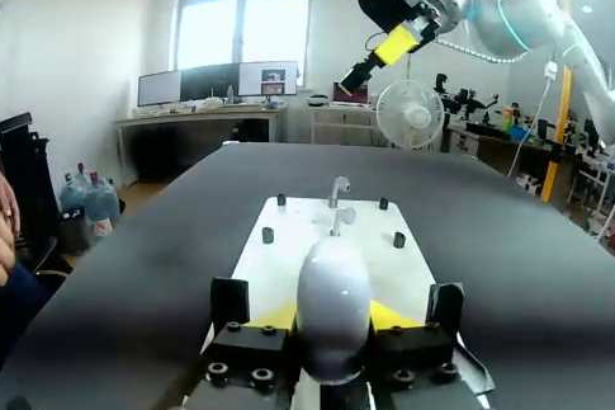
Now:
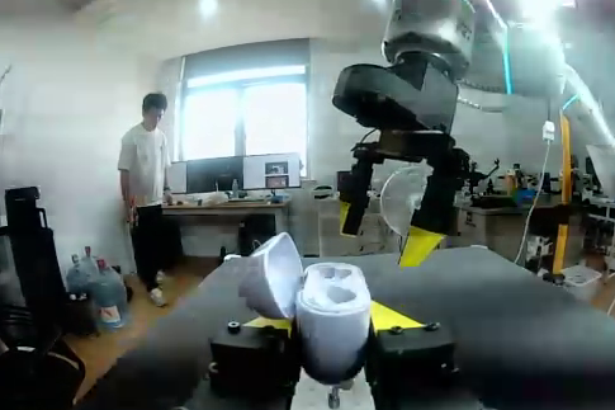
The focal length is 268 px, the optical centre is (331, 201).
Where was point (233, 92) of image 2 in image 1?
[234, 1]
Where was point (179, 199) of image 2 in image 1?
[172, 108]
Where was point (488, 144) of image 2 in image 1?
[490, 79]
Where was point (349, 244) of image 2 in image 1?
[341, 153]
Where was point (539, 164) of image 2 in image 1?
[538, 110]
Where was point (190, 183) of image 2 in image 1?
[185, 90]
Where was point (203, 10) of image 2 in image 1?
out of view
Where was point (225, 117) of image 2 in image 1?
[223, 26]
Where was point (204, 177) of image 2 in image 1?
[199, 84]
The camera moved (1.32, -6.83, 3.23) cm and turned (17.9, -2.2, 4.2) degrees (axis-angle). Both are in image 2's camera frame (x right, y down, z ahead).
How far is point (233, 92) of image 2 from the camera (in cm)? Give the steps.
Match in image 1: (234, 1)
Lens distortion: too large to triangulate
Estimated depth ≈ 282.5 cm
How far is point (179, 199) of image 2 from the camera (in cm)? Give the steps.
Match in image 1: (172, 108)
Lens distortion: too large to triangulate
Estimated depth ≈ 236.9 cm
